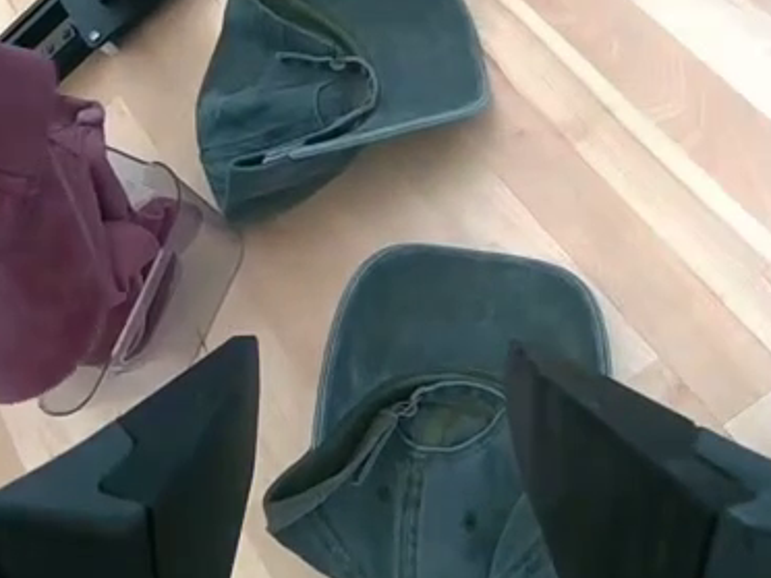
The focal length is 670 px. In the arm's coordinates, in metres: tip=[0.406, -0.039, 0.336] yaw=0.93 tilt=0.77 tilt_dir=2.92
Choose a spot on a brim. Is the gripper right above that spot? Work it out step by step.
Brim: at (442, 305)
Where the gripper would land: (545, 464)
Offset right in the image ≈ -0.049 m
Offset up in the image ≈ 0.094 m
Image right, in the arm's axes = (cos(yaw), sin(yaw)) = (cos(0.93), sin(0.93)) = (0.598, 0.802)
Image up, in the arm's axes = (-sin(yaw), cos(yaw)) = (-0.802, 0.598)
Move = offset right × image right + offset up × image up = -0.049 × (0.598, 0.802) + 0.094 × (-0.802, 0.598) = (-0.105, 0.017) m
Target = tip + move = (0.406, -0.039) + (-0.105, 0.017) = (0.301, -0.022) m
Distance to move = √((-0.105)² + 0.017²) = 0.106 m
Lined up (within 0.02 m)? 0.106 ≥ 0.02, so no
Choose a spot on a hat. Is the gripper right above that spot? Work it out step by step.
Hat: at (347, 69)
Where the gripper would land: (545, 464)
Offset right in the image ≈ -0.109 m
Offset up in the image ≈ 0.278 m
Image right, in the arm's axes = (cos(yaw), sin(yaw)) = (cos(0.93), sin(0.93)) = (0.598, 0.802)
Image up, in the arm's axes = (-sin(yaw), cos(yaw)) = (-0.802, 0.598)
Move = offset right × image right + offset up × image up = -0.109 × (0.598, 0.802) + 0.278 × (-0.802, 0.598) = (-0.288, 0.079) m
Target = tip + move = (0.406, -0.039) + (-0.288, 0.079) = (0.118, 0.040) m
Distance to move = √((-0.288)² + 0.079²) = 0.299 m
Lined up (within 0.02 m)? 0.299 ≥ 0.02, so no
